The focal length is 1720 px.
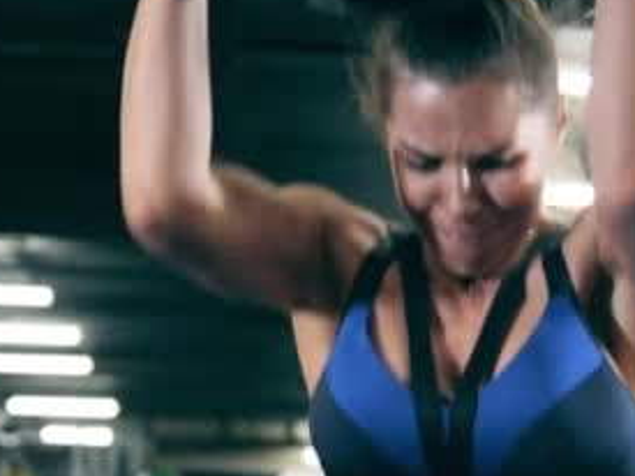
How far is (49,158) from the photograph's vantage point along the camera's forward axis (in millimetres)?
8827

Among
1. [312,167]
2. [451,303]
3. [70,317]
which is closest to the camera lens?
[451,303]

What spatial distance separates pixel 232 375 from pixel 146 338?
6.43 ft

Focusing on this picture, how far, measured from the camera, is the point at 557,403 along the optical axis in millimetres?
1228

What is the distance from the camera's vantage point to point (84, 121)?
321 inches

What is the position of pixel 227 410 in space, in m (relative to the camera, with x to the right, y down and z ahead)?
(-0.94, 1.79, 17.95)

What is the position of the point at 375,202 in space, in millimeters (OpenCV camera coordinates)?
(323, -200, 9626)

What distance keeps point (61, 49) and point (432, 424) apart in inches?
202

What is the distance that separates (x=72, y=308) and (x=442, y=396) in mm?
11557

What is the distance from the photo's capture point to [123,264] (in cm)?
1111

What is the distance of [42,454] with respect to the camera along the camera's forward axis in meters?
19.9

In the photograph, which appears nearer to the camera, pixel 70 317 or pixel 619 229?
pixel 619 229

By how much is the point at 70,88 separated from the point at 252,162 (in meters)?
1.37

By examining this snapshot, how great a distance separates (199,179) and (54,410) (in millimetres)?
16495

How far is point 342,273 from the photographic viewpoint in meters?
1.40

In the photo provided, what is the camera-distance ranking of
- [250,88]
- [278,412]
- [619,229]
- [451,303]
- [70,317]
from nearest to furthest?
[619,229] < [451,303] < [250,88] < [70,317] < [278,412]

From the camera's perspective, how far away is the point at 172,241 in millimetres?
1222

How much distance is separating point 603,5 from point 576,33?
0.51 meters

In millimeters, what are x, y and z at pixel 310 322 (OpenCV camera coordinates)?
(-6, 68, 1397)

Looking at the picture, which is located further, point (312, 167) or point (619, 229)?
point (312, 167)

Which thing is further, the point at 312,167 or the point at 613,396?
the point at 312,167

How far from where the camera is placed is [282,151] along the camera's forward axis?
28.7 ft

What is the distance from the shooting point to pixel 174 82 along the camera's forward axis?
1162mm
